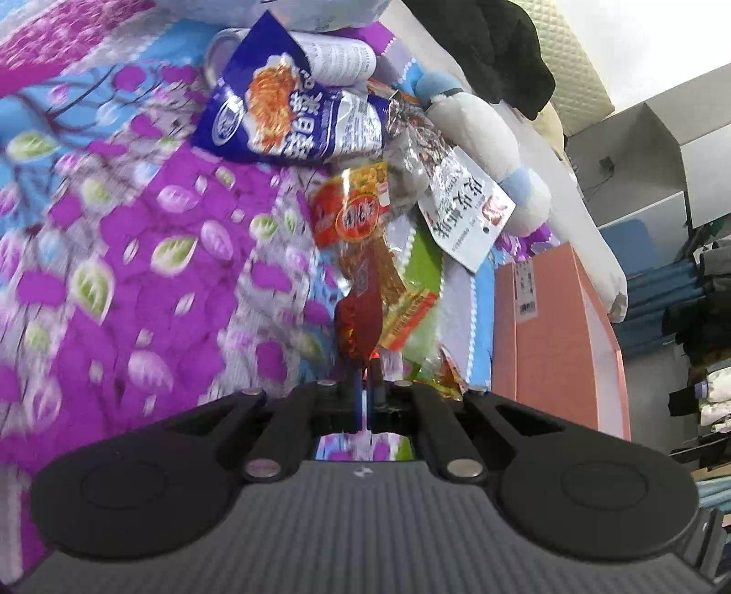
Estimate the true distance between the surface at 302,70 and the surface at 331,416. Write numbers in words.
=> twenty-five centimetres
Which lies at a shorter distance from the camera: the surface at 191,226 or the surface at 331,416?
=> the surface at 331,416
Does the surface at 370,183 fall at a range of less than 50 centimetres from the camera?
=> yes
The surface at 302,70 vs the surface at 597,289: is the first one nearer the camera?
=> yes
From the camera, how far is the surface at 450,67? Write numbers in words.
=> fifty-two centimetres
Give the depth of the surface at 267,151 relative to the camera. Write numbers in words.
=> twenty-one centimetres
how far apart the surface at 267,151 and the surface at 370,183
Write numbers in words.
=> nine centimetres
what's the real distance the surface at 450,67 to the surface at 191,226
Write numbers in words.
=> fifty-seven centimetres
